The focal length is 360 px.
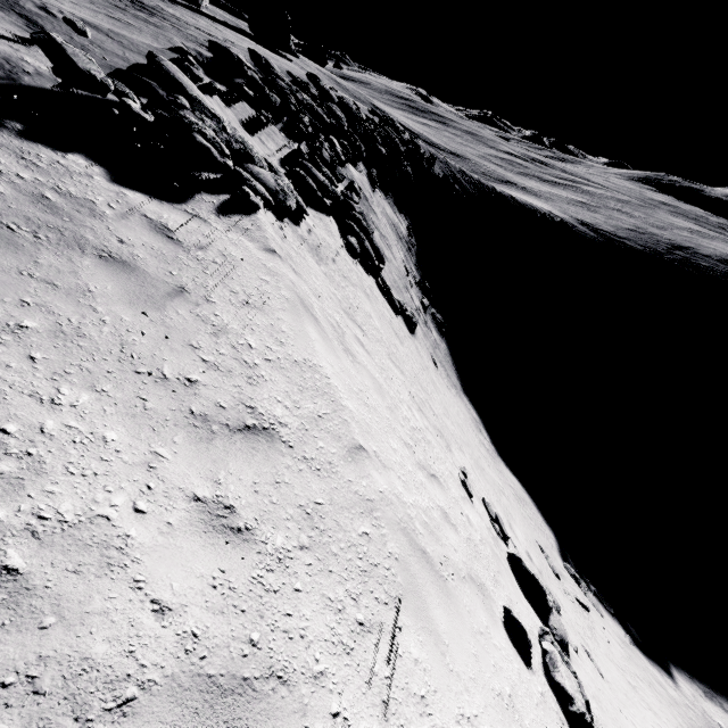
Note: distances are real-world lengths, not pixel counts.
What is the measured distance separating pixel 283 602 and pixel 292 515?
0.78m

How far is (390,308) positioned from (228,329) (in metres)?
11.2

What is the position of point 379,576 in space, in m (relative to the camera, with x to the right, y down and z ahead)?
(0.16, 2.17, 3.73)

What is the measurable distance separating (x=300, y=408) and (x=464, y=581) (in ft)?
11.8

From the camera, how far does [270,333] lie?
5188mm

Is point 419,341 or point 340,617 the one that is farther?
point 419,341

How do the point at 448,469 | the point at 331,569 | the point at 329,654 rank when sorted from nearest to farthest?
the point at 329,654
the point at 331,569
the point at 448,469

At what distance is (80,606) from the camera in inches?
81.6

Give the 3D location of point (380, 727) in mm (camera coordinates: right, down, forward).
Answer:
(122, 2687, 2691)

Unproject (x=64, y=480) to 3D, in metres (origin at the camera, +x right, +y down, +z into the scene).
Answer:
(-2.05, 0.80, 2.49)

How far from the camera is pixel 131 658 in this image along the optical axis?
2.06 meters

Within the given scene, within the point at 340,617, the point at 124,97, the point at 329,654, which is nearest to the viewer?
the point at 329,654

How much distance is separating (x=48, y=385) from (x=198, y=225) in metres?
3.78

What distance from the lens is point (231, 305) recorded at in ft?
16.6

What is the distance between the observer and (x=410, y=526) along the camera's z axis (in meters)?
4.72

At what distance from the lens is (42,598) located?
1995 millimetres

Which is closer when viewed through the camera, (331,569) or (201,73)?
(331,569)

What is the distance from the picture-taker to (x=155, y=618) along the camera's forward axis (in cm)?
226

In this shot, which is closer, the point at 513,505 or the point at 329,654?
the point at 329,654

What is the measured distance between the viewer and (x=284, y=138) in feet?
46.9

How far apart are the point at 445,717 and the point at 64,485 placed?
3.57m

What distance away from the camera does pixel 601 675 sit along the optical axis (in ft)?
41.0

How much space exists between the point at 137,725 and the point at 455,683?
2.81m
